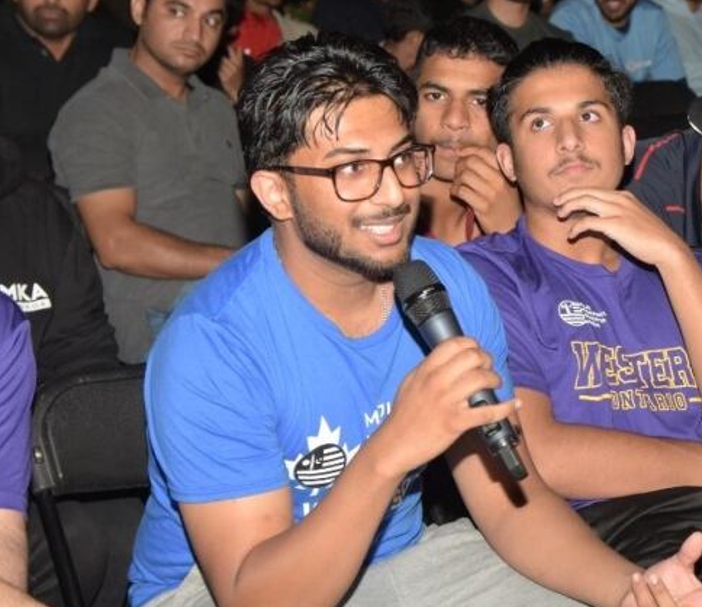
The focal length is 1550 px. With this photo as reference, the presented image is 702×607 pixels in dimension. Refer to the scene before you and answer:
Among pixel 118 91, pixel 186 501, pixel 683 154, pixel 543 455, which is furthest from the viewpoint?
pixel 118 91

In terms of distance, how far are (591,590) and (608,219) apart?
31.6 inches

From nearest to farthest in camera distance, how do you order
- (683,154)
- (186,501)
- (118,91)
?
(186,501), (683,154), (118,91)

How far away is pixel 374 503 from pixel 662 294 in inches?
45.1

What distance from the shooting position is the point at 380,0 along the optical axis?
27.2 ft

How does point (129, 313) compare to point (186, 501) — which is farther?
point (129, 313)

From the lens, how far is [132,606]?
2.78 meters

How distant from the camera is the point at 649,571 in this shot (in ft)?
8.09

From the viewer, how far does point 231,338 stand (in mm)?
2499

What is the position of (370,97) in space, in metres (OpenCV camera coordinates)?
(0.03, -0.35, 2.63)

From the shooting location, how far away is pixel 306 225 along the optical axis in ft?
8.48

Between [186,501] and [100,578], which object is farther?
[100,578]

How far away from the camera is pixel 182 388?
245 cm

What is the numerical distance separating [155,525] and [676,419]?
3.50 ft

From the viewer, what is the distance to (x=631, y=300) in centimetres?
316

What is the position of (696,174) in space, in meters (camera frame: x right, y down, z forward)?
(0.88, -0.33, 4.03)

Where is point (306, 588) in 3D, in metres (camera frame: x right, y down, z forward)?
(-0.07, 0.42, 2.30)

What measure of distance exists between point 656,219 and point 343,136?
775mm

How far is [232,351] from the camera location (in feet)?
8.15

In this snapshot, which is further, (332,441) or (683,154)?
(683,154)

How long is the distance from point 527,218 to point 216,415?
109 cm

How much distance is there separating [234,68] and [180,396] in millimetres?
3908

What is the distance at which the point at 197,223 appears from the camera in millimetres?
4844
